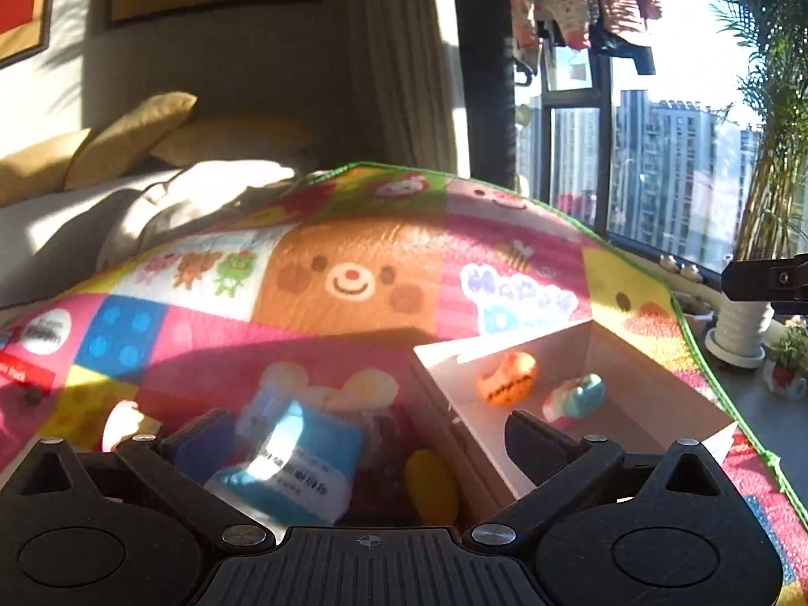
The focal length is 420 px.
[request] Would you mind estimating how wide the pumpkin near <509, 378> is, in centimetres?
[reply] 5.6 centimetres.
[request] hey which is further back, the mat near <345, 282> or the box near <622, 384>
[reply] The mat.
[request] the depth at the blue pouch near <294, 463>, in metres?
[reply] 0.247 metres.
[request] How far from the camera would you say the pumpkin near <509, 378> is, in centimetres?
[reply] 34.7 centimetres.
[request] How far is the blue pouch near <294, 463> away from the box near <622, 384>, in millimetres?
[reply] 297 millimetres.
